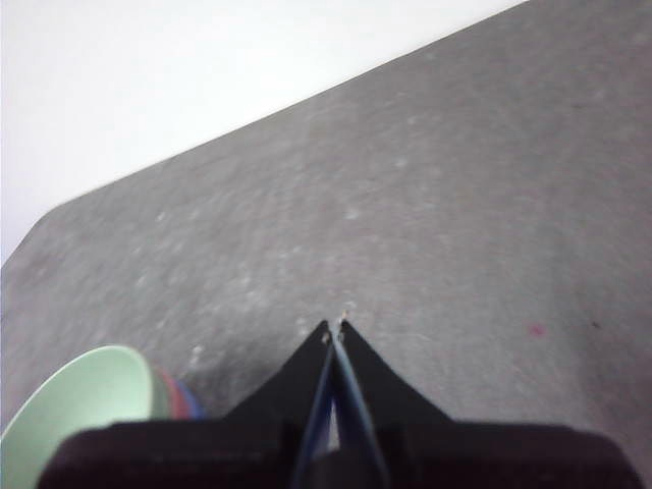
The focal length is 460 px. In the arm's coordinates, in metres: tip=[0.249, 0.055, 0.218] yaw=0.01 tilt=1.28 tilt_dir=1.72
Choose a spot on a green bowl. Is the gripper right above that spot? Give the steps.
Green bowl: pixel (109, 384)
Where the gripper would land: below the picture
Error right in the picture ~ -0.239 m
Error up in the picture ~ 0.115 m
Picture right, in the arm's axes = (cos(yaw), sin(yaw)) = (cos(0.01), sin(0.01)) = (1.000, 0.010)
Picture up, in the arm's axes = (-sin(yaw), cos(yaw)) = (-0.010, 1.000)
Move = error right * picture right + error up * picture up = -0.239 * (1.000, 0.010) + 0.115 * (-0.010, 1.000) = (-0.240, 0.113) m
Goal = tip + move = (0.249, 0.055) + (-0.240, 0.113) = (0.009, 0.168) m
Distance to move = sqrt((-0.240)**2 + 0.113**2) = 0.265 m
Lined up (within 0.02 m)? 0.265 >= 0.02, so no
